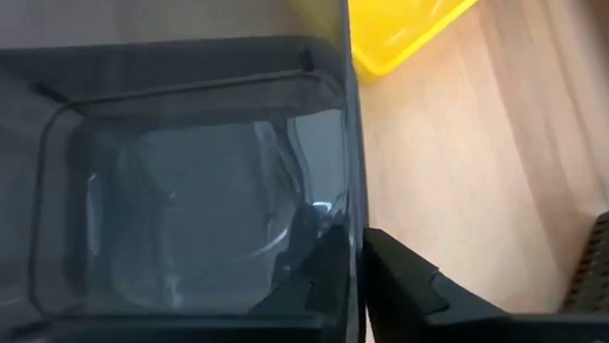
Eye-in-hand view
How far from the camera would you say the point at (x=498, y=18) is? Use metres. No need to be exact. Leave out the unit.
0.26
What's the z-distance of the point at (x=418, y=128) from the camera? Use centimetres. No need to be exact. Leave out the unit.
25
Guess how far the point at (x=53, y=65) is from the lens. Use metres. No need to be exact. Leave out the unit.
0.24
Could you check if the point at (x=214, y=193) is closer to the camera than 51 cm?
yes
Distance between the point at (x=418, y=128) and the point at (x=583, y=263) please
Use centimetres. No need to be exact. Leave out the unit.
15
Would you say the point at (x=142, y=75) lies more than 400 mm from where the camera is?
no
